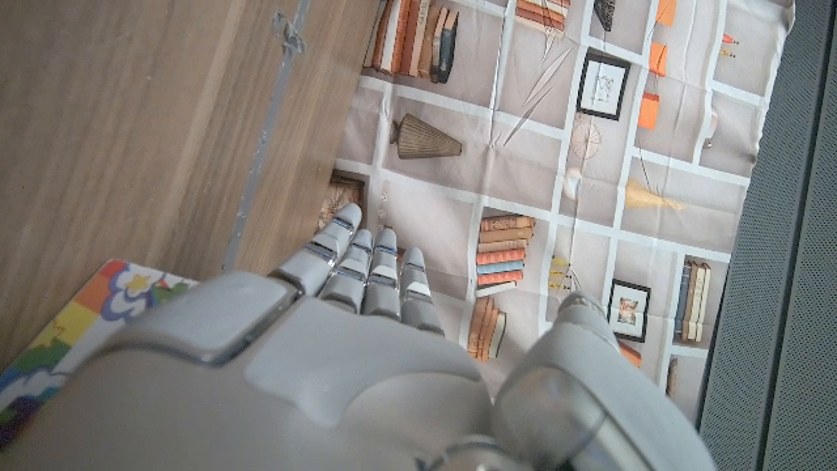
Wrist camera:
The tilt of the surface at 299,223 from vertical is 90°.
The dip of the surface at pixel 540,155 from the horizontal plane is 89°.
